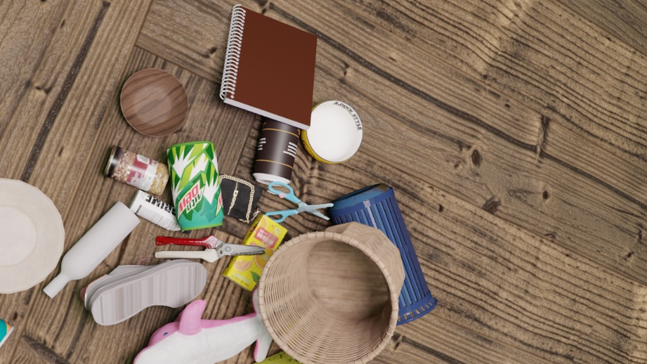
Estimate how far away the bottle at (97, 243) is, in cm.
109.8
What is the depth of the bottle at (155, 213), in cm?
114.1
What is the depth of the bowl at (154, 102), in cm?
113.5
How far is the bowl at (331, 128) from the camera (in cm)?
122.1
